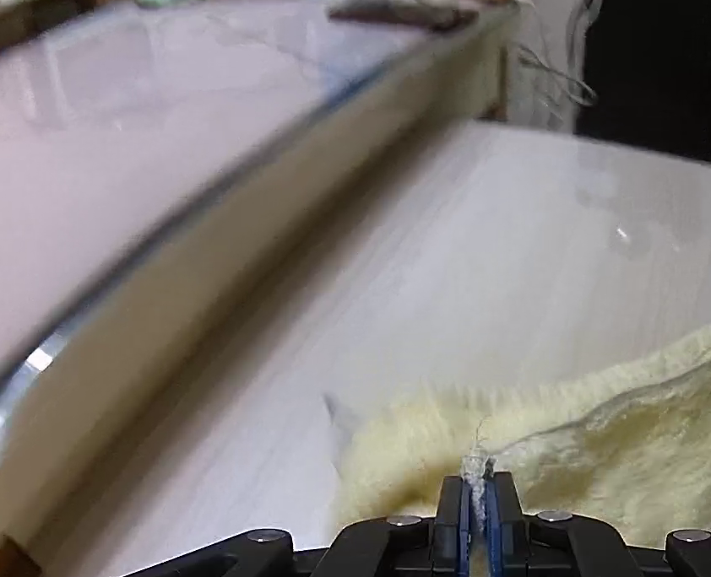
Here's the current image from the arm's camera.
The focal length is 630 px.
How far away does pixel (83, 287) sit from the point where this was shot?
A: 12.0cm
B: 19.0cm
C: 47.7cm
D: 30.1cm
D
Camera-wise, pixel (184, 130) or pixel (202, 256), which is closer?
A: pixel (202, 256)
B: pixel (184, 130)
A
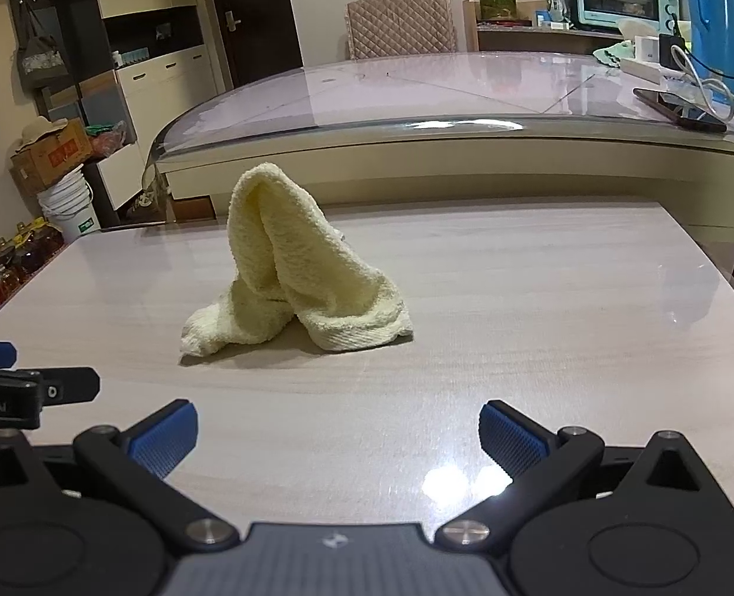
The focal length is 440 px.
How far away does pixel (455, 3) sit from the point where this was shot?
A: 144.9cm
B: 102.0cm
A
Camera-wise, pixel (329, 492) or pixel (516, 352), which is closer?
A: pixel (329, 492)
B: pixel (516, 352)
A
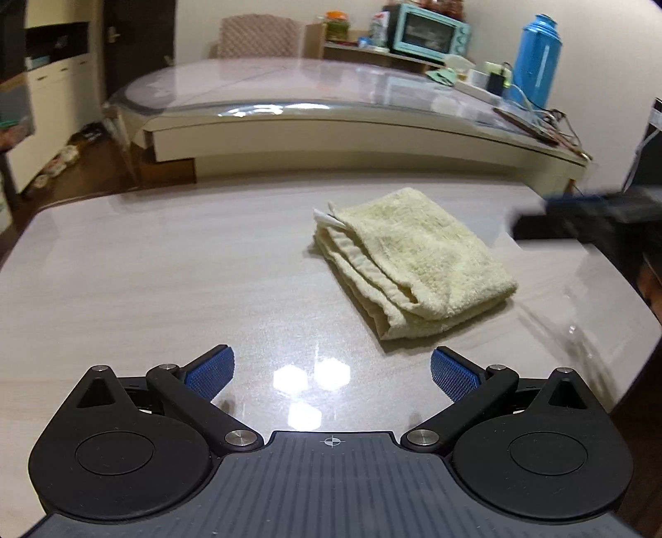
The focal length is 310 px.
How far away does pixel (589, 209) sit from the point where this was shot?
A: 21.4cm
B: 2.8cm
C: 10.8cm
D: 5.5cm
C
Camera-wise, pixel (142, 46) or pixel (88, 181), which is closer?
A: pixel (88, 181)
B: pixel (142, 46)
A
